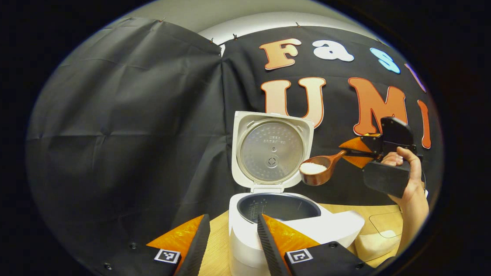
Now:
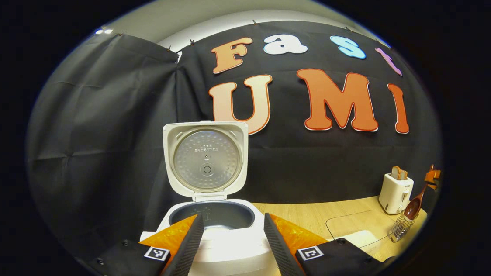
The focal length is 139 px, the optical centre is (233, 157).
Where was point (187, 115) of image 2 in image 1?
[235, 107]
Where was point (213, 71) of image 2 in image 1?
[265, 67]
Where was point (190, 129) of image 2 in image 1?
[262, 120]
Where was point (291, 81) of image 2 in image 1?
[342, 87]
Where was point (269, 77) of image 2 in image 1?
[323, 80]
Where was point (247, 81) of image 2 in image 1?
[301, 81]
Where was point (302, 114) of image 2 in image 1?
[351, 119]
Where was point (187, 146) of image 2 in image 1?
[257, 136]
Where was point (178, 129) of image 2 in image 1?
[249, 117]
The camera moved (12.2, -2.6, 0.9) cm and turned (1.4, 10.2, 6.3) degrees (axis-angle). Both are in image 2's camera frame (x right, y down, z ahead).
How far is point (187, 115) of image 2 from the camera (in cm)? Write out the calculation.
In image 1: (235, 107)
Lens distortion: too large to triangulate
Estimated depth ≈ 83.2 cm
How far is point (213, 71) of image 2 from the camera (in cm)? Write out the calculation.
In image 1: (265, 67)
Lens distortion: too large to triangulate
Estimated depth ≈ 69.1 cm
